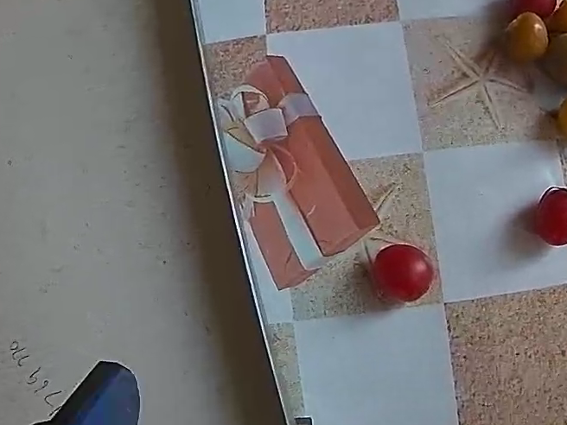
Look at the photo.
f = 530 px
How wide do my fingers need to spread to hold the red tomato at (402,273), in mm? 24 mm
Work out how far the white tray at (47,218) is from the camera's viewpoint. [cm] 21.8 cm
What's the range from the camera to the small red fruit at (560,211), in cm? 21.0 cm
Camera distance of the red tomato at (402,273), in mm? 208 mm
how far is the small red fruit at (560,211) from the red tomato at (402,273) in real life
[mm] 71 mm
